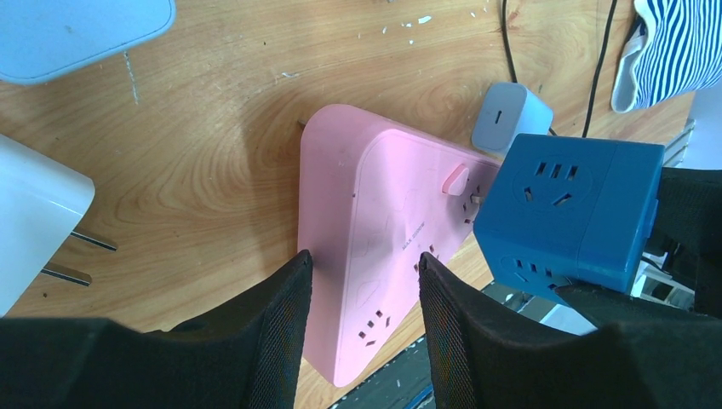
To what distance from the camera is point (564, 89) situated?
0.292m

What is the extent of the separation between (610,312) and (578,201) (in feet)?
0.144

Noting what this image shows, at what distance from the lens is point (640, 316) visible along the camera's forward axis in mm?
134

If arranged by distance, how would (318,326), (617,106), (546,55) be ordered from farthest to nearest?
(617,106) → (546,55) → (318,326)

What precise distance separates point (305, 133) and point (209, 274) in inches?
2.84

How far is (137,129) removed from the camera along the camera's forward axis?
120 mm

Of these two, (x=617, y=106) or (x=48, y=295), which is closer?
(x=48, y=295)

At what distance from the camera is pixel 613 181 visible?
14.2cm

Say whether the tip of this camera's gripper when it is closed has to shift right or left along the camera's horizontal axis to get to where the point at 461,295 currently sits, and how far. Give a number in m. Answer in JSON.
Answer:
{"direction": "right", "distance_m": 0.025}

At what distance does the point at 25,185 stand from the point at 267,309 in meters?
0.066

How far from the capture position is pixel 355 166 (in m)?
0.120

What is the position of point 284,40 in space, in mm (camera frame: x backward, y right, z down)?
(-141, -32, -64)

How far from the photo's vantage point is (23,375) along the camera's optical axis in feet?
0.103

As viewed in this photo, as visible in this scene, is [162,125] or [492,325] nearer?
[492,325]

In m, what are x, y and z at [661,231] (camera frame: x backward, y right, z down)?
(-0.186, 0.151, 0.012)

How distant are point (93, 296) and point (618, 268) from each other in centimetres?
18.4

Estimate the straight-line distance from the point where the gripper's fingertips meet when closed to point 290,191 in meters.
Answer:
0.045

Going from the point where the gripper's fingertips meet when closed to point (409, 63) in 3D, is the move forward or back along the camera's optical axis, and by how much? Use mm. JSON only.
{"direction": "forward", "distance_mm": 34}

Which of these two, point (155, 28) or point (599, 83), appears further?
point (599, 83)

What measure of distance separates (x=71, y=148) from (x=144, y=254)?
43mm

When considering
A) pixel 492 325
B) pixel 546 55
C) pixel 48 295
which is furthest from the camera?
pixel 546 55

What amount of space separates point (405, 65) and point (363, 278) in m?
0.106

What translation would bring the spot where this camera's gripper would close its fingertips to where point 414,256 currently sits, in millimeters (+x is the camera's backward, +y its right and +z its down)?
(-25, 23, 4)

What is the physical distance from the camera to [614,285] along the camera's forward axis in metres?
0.135

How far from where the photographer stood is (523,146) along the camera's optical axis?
0.169 m

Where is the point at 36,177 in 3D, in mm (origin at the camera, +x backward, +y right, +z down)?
(-89, -82, -8)

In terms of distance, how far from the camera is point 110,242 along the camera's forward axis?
0.379ft
